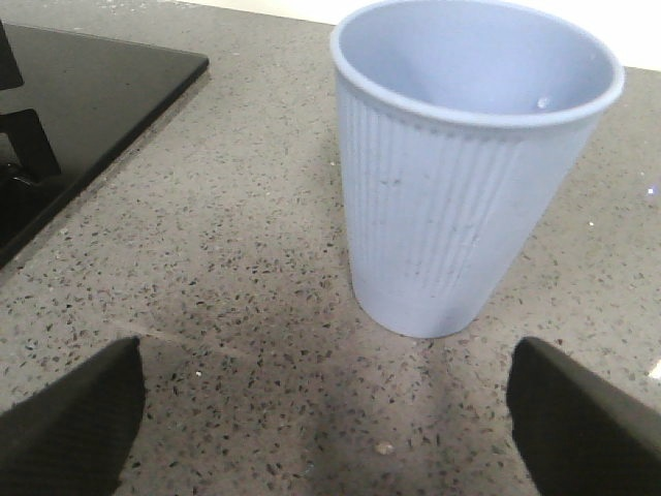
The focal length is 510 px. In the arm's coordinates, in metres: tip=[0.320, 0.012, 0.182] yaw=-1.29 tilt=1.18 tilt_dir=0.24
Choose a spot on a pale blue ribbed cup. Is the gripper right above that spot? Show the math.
Pale blue ribbed cup: at (471, 100)
Where the gripper would land: (321, 488)
Error right in the image ≈ 0.048 m
Error up in the image ≈ 0.104 m
Image right, in the arm's axes = (cos(yaw), sin(yaw)) = (cos(-1.29), sin(-1.29)) = (0.277, -0.961)
Image up, in the arm's axes = (-sin(yaw), cos(yaw)) = (0.961, 0.277)
Move = error right * image right + error up * image up = 0.048 * (0.277, -0.961) + 0.104 * (0.961, 0.277) = (0.113, -0.017) m
New position = tip + move = (0.320, 0.012) + (0.113, -0.017) = (0.433, -0.005) m
Length of the move = sqrt(0.113^2 + (-0.017)^2) = 0.114 m
Lined up (within 0.02 m)? 0.114 >= 0.02, so no
